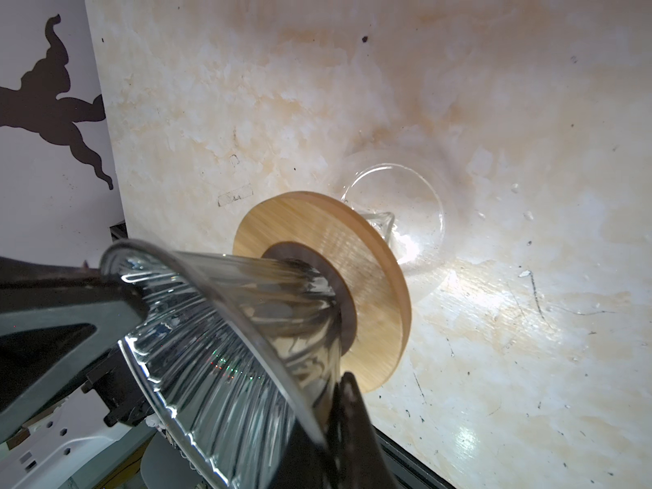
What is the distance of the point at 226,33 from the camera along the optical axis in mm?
253

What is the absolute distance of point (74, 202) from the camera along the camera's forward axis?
501 millimetres

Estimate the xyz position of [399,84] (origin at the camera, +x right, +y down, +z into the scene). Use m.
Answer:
(0.052, -0.107, 0.189)

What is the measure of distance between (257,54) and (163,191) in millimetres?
259

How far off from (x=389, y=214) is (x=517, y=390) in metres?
0.17

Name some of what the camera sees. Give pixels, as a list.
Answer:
- cone [226,322]

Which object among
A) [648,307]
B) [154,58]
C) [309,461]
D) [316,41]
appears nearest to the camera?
[309,461]

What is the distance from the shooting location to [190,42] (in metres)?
0.28

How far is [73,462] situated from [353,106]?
435mm

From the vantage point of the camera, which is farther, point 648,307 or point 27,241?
point 27,241

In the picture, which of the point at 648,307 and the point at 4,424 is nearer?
the point at 4,424

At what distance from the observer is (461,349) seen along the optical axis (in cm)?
23.3

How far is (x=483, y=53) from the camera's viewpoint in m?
0.16

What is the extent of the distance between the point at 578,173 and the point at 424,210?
9.1 cm

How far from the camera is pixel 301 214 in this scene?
4.84 inches

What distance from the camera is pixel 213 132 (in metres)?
0.31

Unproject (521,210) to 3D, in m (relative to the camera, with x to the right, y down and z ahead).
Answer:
(0.128, -0.022, 0.176)

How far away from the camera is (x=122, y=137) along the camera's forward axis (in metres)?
0.42
